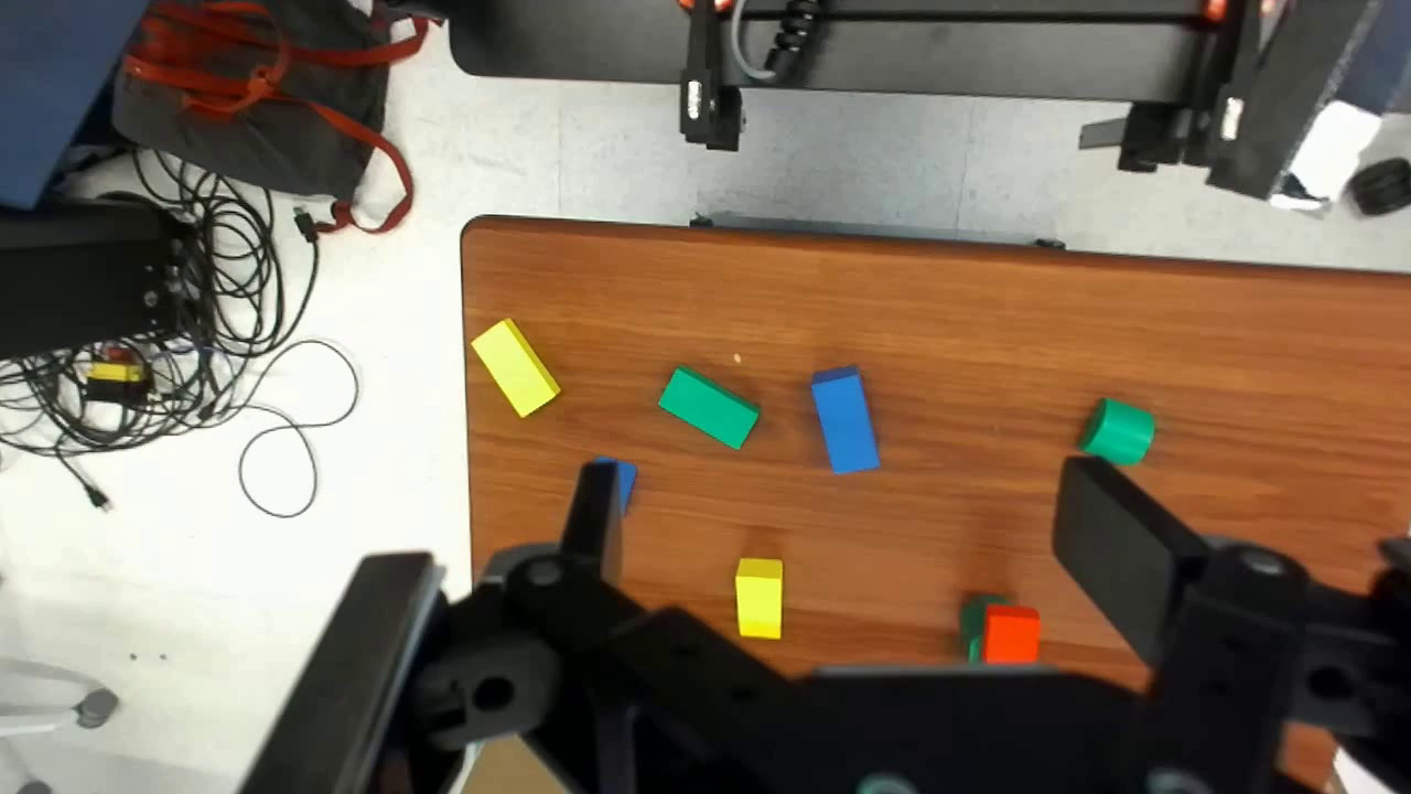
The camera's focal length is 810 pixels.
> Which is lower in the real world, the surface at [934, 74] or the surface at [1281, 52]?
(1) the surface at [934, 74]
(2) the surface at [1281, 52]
1
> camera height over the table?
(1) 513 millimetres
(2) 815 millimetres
1
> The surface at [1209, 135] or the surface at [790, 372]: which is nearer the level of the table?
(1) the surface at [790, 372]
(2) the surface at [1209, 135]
1
